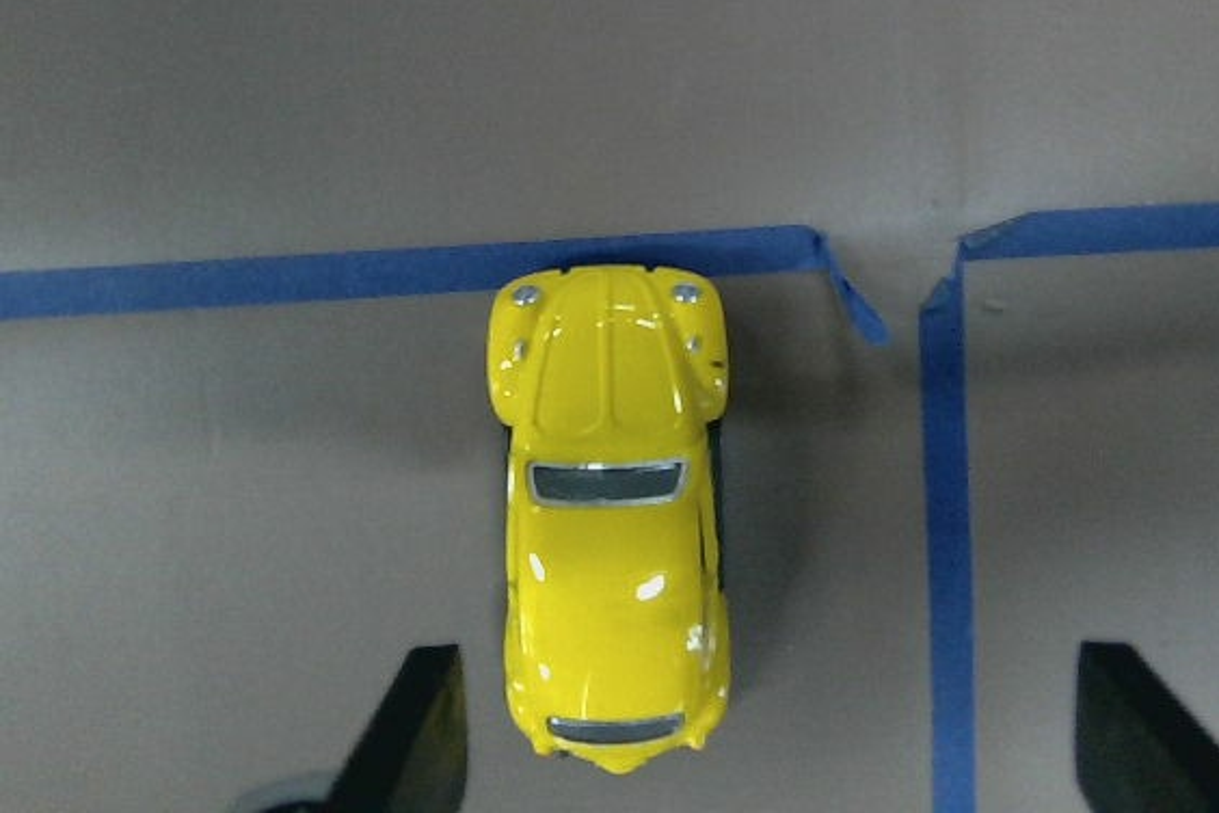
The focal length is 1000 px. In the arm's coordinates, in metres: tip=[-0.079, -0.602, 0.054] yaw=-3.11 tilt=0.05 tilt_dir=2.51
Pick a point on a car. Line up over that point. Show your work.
Car: pixel (608, 357)
Going straight down, the gripper lands at: (740, 511)
Gap right in the picture ≈ -0.028 m
Gap up in the picture ≈ 0.041 m
Picture right, in the arm's axes = (cos(yaw), sin(yaw)) = (cos(-3.11), sin(-3.11)) = (-1.000, -0.032)
Picture up, in the arm's axes = (-sin(yaw), cos(yaw)) = (0.032, -1.000)
Move = gap right × picture right + gap up × picture up = -0.028 × (-1.000, -0.032) + 0.041 × (0.032, -1.000) = (0.029, -0.040) m
New position = tip + move = (-0.079, -0.602) + (0.029, -0.040) = (-0.050, -0.642) m
Distance to move = √(0.029² + (-0.040)²) = 0.049 m
Lined up already (within 0.02 m)? 0.049 ≥ 0.02, so no
